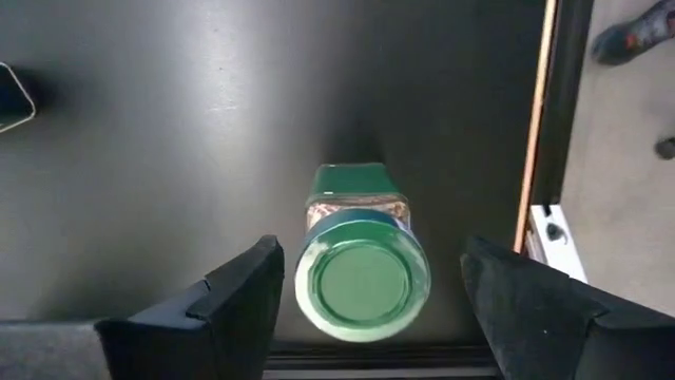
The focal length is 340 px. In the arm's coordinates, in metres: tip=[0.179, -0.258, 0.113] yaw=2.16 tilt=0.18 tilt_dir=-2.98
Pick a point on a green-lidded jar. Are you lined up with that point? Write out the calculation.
Green-lidded jar: pixel (362, 273)
Where the gripper would land: (372, 253)
Gap right in the image: about -0.003 m
Gap up in the image: about -0.005 m
Image right, in the arm's axes = (cos(yaw), sin(yaw)) = (cos(2.16), sin(2.16)) = (-0.556, 0.831)
Image up, in the arm's axes = (-sin(yaw), cos(yaw)) = (-0.831, -0.556)
Move = gap right * image right + gap up * image up = -0.003 * (-0.556, 0.831) + (-0.005) * (-0.831, -0.556) = (0.006, 0.000) m
Goal = tip + move = (0.179, -0.258) + (0.006, 0.000) = (0.185, -0.258) m
Distance to move = sqrt(0.006^2 + 0.000^2) = 0.006 m
Lined up (within 0.02 m)? 0.006 < 0.02, so yes
